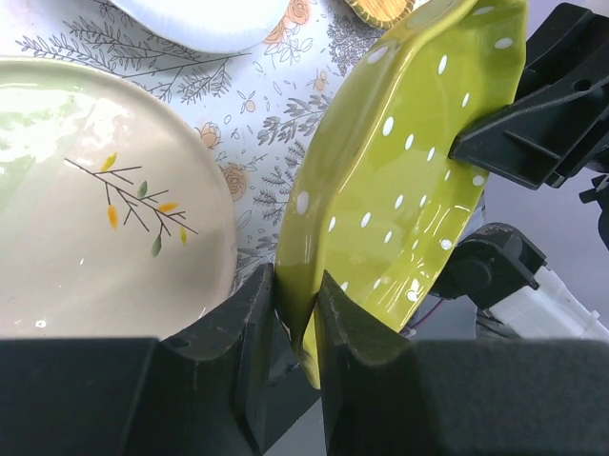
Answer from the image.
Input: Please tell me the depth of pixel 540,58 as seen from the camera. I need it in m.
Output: 0.233m
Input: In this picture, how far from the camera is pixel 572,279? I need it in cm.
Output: 62.9cm
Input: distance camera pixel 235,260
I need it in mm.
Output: 281mm
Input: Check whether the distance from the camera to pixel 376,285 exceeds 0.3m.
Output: No
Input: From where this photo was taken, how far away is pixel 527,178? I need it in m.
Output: 0.243m
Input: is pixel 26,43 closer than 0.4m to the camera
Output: Yes
